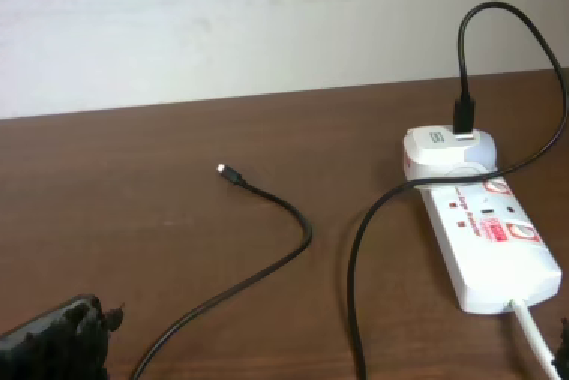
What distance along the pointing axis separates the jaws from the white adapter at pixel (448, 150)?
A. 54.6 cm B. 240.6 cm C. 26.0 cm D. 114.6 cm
C
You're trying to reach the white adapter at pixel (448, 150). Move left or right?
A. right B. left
A
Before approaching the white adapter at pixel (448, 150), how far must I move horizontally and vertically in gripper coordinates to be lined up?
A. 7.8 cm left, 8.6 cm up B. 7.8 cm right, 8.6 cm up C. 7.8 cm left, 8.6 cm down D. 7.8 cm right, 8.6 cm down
D
